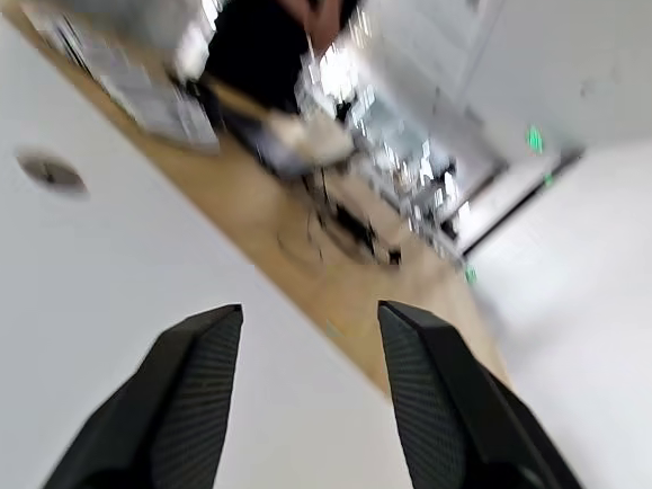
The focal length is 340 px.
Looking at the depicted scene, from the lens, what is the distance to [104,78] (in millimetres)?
487

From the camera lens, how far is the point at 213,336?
0.258 ft

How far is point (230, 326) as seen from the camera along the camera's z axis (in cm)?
9.2

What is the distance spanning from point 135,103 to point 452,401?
0.564 m

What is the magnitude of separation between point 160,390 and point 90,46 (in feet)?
2.197

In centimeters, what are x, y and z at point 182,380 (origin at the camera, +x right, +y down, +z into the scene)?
(-2.7, 2.6, 6.3)

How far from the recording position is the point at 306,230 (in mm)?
583

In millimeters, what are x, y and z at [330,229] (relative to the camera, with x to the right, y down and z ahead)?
(9, -29, 666)

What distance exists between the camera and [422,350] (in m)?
0.069

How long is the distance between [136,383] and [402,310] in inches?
2.45

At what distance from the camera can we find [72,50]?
49.2cm

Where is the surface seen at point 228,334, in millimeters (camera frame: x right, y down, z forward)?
(-26, 24, 90)

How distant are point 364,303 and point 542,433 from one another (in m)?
0.457

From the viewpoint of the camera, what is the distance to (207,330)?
0.076m

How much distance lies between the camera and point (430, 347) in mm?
68

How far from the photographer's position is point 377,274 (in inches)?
25.94
